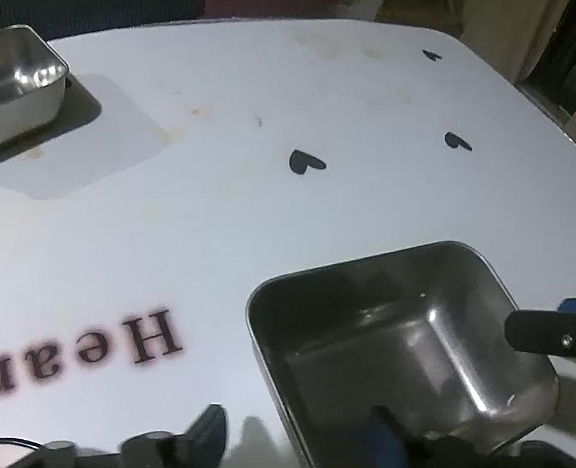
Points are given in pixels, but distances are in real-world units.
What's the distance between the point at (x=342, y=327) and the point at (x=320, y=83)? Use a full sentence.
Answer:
The estimated distance from the point at (x=320, y=83) to the point at (x=342, y=327) is 25.9 cm.
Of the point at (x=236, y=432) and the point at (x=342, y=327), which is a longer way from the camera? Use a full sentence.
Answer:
Of the two, the point at (x=236, y=432) and the point at (x=342, y=327), the farther is the point at (x=342, y=327).
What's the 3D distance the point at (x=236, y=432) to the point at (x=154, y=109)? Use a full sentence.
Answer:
In the real scene, the point at (x=236, y=432) and the point at (x=154, y=109) are separated by 24.9 cm, point to point.
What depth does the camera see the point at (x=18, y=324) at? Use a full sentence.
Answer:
The depth at the point at (x=18, y=324) is 20.0 cm.
